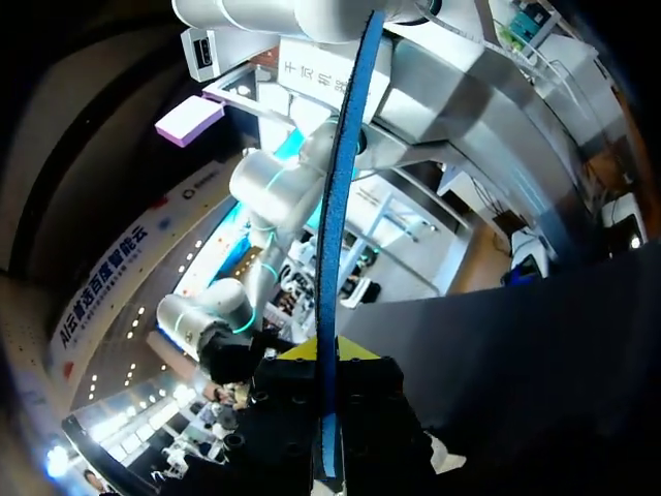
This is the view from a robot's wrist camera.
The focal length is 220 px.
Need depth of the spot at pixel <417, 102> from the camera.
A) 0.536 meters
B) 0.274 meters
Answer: B
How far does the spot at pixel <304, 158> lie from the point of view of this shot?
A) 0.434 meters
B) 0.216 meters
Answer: A
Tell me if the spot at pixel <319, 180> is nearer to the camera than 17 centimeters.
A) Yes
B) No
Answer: B
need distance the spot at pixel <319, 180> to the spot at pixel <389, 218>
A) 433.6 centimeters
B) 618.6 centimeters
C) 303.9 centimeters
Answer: C
